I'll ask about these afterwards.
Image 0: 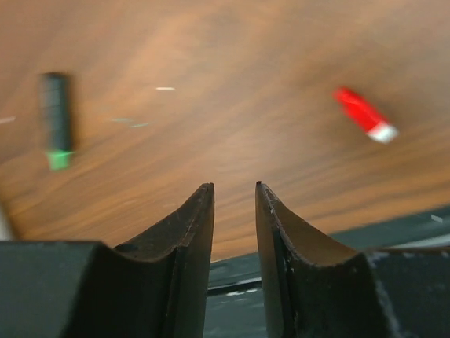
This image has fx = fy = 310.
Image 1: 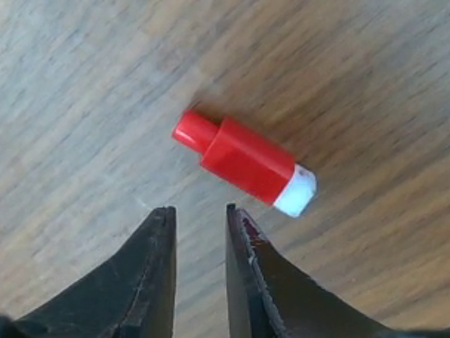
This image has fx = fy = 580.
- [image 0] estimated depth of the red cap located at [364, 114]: 19.1 cm
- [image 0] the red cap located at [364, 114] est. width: 1.4 cm
